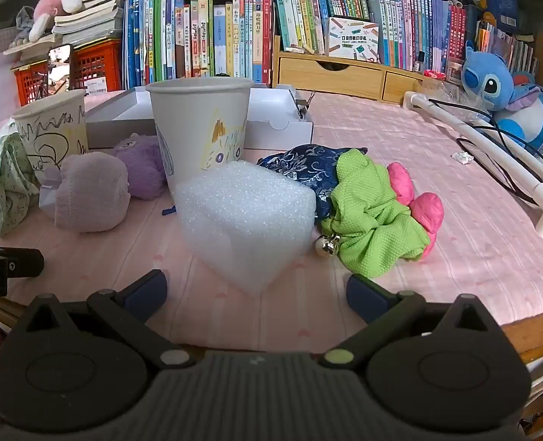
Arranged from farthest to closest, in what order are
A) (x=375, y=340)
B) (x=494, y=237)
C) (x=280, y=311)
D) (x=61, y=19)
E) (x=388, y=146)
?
(x=61, y=19)
(x=388, y=146)
(x=494, y=237)
(x=280, y=311)
(x=375, y=340)

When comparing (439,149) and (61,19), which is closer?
(439,149)

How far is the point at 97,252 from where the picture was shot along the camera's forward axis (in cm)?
15.9

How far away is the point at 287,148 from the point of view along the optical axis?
0.298 m

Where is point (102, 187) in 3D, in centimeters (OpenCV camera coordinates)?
(-10.9, -2.0, 15.7)

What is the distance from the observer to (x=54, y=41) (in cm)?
41.1

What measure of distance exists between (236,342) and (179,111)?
0.428 ft

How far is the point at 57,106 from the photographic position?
0.153 m

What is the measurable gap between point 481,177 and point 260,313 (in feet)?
1.112

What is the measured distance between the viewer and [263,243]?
0.131m

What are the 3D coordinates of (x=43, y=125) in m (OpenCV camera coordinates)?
(-0.173, -0.071, 0.153)

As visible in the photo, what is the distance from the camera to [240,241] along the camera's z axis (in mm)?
129

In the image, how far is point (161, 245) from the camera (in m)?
0.173

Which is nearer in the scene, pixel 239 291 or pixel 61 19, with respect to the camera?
pixel 239 291

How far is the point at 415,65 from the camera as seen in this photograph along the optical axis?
0.529m

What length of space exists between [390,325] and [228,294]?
0.310 feet

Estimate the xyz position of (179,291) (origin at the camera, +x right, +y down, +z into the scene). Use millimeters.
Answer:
(-50, 39, 145)

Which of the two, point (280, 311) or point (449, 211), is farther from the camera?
point (449, 211)

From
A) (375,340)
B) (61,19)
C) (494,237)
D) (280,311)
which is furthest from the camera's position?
(61,19)

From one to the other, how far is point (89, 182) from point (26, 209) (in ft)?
0.321

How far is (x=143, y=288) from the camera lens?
107mm

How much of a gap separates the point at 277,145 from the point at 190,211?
0.570 feet

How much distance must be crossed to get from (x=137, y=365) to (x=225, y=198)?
0.099 metres
